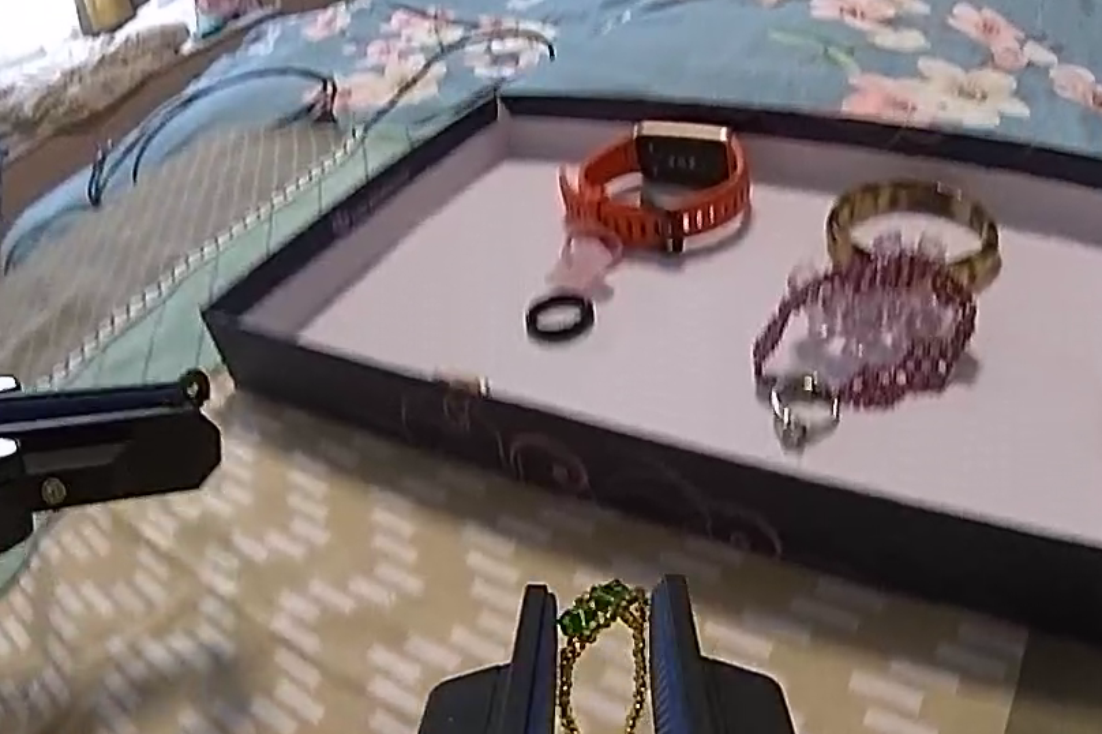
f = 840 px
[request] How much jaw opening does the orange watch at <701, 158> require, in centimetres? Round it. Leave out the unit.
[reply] 7
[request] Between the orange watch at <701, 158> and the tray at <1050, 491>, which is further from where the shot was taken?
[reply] orange watch
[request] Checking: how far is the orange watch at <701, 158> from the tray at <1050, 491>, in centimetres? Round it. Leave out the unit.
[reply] 19
